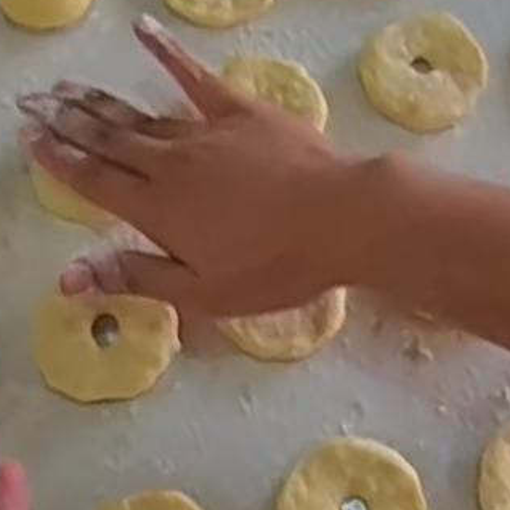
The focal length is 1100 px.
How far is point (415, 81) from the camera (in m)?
0.510
